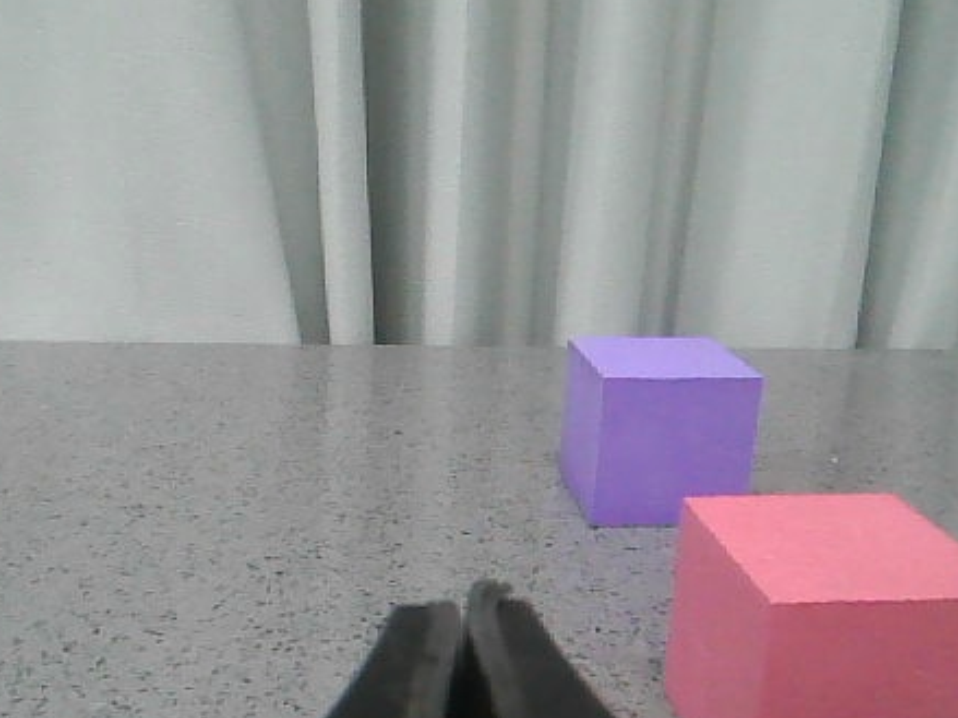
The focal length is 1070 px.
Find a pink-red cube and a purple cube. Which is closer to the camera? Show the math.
Pink-red cube: at (841, 657), depth ≈ 23.6 cm
Purple cube: at (662, 407), depth ≈ 39.2 cm
Compare the depths: 23.6 < 39.2
Answer: pink-red cube
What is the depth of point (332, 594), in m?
0.35
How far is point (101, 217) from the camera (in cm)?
61.9
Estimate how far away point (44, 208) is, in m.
0.61
